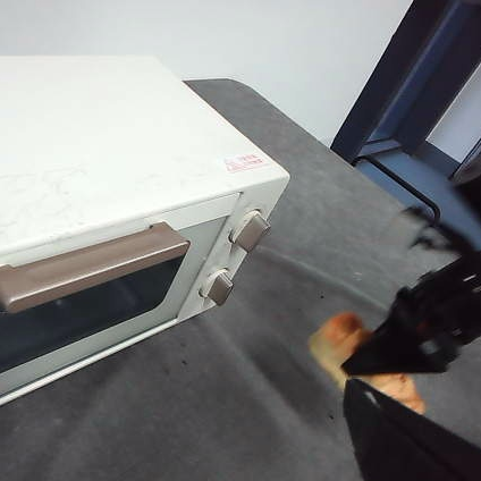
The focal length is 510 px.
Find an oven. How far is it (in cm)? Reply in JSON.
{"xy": [3, 170], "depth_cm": 32.1}
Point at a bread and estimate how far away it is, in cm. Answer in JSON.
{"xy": [338, 342], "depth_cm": 45.0}
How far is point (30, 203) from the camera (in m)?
0.307
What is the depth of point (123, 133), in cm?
40.0
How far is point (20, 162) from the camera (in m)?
0.332
